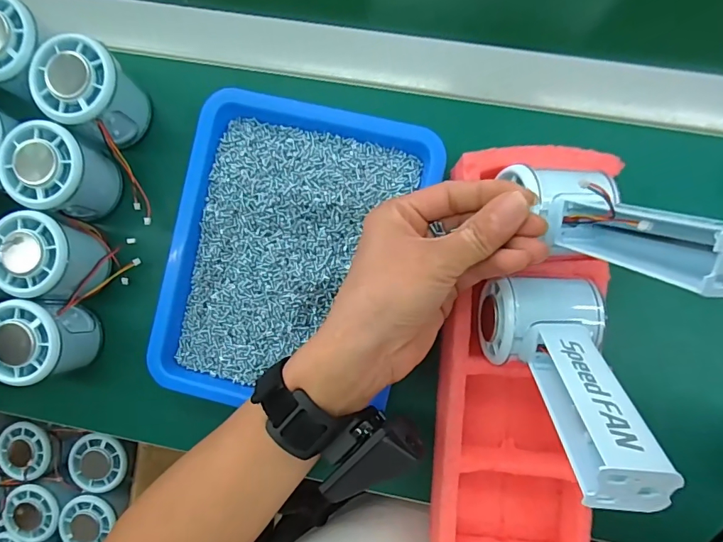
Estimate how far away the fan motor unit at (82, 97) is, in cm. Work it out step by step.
Endpoints: (39, 46), (136, 142)
Real size ≈ 9.5 cm
Size in pixels = sqrt((136 - 39)^2 + (142 - 46)^2) = 136 px
Focal length ≈ 440 px
Distance from the camera = focal length * real size / size in pixels = 440 * 9.5 / 136 = 30.7 cm
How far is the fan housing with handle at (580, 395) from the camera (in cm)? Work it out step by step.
Endpoints: (521, 277), (625, 511)
Real size ≈ 13.4 cm
Size in pixels = sqrt((625 - 521)^2 + (511 - 277)^2) = 256 px
Distance from the camera = focal length * real size / size in pixels = 440 * 13.4 / 256 = 23.0 cm
